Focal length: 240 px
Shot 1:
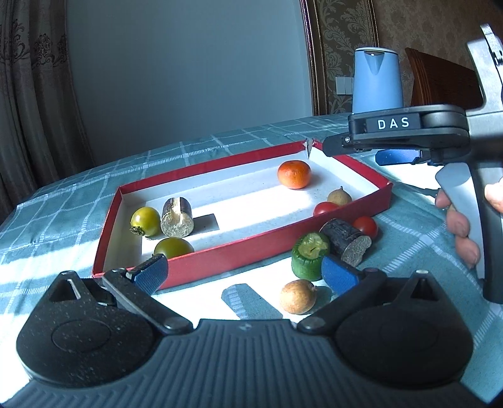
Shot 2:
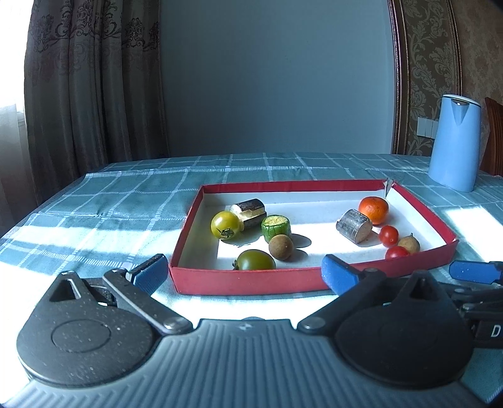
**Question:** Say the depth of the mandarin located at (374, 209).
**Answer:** approximately 27.6 cm

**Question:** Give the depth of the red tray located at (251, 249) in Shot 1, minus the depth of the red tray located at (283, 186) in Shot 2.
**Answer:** -16.3 cm

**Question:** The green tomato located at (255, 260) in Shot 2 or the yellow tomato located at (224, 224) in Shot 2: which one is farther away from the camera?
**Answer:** the yellow tomato

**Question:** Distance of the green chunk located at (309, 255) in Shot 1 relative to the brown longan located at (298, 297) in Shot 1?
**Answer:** approximately 3.9 cm

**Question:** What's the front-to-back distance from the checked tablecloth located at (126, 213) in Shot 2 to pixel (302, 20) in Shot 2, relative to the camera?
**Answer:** approximately 53.6 cm

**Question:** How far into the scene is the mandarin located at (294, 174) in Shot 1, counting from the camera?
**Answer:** approximately 29.6 cm

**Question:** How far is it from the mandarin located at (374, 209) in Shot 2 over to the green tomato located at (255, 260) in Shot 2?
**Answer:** approximately 18.2 cm

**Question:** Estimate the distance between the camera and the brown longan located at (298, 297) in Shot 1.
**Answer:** approximately 14.1 cm

